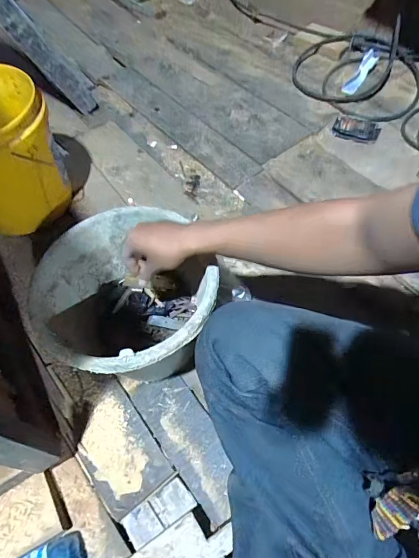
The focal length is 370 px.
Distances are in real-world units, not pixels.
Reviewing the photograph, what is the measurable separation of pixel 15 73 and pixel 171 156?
0.39 m

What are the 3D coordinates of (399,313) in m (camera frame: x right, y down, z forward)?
(0.377, 0.069, 0.725)

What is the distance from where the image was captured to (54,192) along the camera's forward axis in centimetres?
81.0

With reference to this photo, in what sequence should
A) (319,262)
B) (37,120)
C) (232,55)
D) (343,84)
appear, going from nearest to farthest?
(319,262)
(37,120)
(343,84)
(232,55)

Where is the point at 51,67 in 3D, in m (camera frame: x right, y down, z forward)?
(-0.413, -0.552, 0.955)

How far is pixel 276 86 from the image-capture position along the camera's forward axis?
108.4 cm

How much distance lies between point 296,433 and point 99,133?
0.94 metres

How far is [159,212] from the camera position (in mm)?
621

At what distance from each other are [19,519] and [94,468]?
0.378 feet

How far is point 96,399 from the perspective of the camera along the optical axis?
2.120 feet

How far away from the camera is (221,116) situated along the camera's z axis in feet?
3.40

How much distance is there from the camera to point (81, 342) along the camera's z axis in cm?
64.6

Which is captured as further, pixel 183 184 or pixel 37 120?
pixel 183 184

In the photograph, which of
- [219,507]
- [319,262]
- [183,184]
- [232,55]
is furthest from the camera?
[232,55]

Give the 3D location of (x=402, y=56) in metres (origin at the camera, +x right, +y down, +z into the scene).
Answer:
(0.554, -0.638, 1.047)

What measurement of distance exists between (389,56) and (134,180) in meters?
0.81

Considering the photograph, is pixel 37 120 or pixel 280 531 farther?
pixel 37 120

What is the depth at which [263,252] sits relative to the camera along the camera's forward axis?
0.44m

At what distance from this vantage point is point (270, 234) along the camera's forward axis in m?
0.43

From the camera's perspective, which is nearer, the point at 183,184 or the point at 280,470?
the point at 280,470

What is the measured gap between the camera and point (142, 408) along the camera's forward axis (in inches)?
25.21

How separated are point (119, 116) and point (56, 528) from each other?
1.01 m

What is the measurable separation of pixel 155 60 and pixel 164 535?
1329 mm
